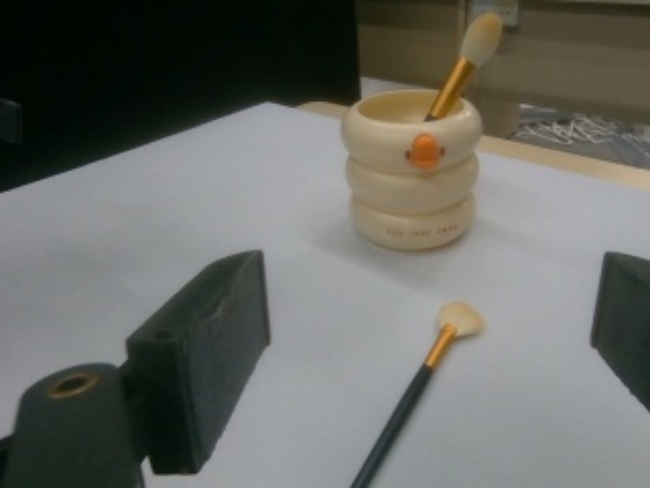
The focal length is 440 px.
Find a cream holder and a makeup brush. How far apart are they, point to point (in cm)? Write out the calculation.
Cream holder: pixel (413, 167), depth ≈ 29.3 cm
Makeup brush: pixel (460, 320), depth ≈ 26.7 cm
Offset across the image ≈ 10.0 cm
Depth offset = 29.3 − 26.7 = 2.6 cm
Total distance = √(offset across the image² + depth offset²) = √(10.0² + 2.6²) = 10.3 cm
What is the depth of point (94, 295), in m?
0.310
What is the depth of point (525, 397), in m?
0.229
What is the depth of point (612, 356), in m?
0.089
